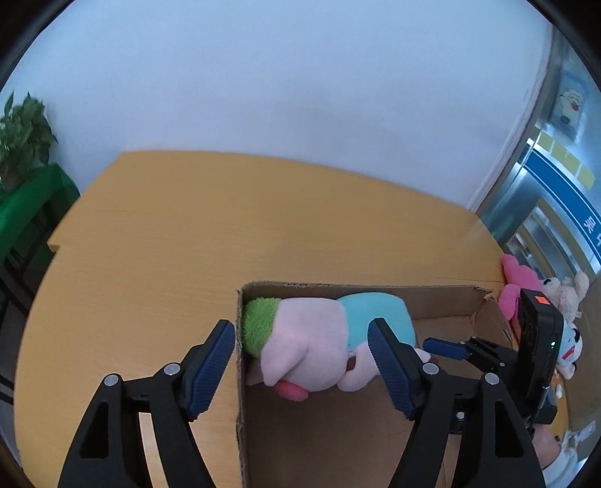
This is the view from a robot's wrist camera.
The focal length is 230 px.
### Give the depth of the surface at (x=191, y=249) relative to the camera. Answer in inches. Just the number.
12.9

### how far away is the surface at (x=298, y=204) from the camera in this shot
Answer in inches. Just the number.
18.2

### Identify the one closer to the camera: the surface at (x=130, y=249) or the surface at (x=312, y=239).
surface at (x=130, y=249)

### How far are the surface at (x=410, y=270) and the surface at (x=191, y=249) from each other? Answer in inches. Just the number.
15.6

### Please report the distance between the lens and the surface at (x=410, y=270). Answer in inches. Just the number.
16.3

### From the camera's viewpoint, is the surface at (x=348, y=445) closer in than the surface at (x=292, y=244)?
yes

